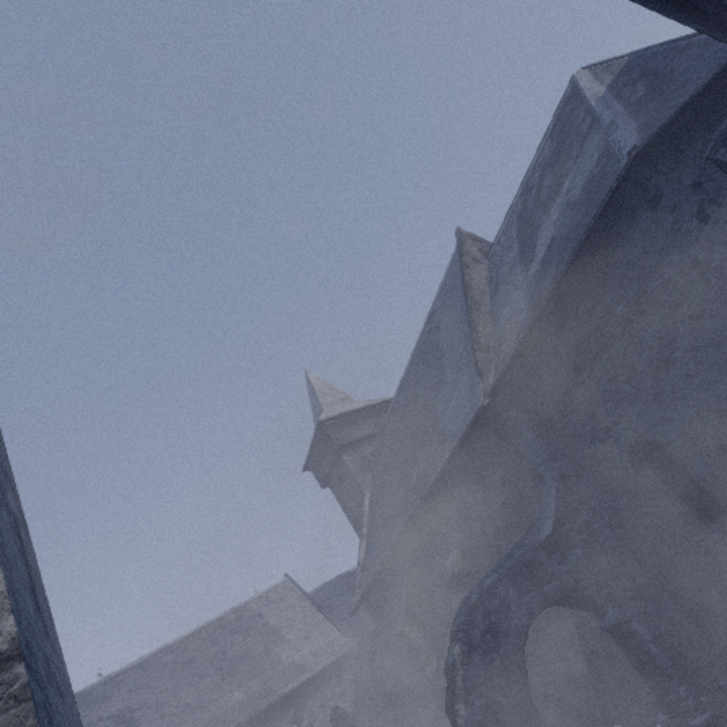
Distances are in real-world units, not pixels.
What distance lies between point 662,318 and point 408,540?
11569mm

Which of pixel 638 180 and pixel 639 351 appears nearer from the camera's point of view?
pixel 638 180

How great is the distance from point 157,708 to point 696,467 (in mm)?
27650

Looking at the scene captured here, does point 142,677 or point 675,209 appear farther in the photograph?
point 142,677

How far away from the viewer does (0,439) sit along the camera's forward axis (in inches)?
229

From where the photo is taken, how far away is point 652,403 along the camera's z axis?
9366 millimetres

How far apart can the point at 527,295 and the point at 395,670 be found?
15.8 meters

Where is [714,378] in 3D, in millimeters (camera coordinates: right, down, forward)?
(6062, 261, 8307)

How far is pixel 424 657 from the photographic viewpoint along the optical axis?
16.2 metres

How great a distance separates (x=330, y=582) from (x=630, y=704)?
25181mm

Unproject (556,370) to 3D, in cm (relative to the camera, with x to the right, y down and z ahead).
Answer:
(432, 15, 1107)

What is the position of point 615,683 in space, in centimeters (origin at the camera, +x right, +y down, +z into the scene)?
(576, 723, 1132)

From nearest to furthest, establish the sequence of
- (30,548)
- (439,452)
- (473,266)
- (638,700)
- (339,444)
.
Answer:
(30,548)
(638,700)
(439,452)
(473,266)
(339,444)

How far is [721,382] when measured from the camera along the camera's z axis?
8.23 metres

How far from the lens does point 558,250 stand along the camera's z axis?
10659 mm

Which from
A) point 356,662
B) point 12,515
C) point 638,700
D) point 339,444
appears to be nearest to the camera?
point 12,515

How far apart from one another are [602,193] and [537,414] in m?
5.12

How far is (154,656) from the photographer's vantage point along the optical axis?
29746mm

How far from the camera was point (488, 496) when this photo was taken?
44.2 feet

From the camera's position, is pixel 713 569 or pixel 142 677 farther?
pixel 142 677

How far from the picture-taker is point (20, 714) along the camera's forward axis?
214cm

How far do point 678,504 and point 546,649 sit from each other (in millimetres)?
5638

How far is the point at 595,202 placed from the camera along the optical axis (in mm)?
9400
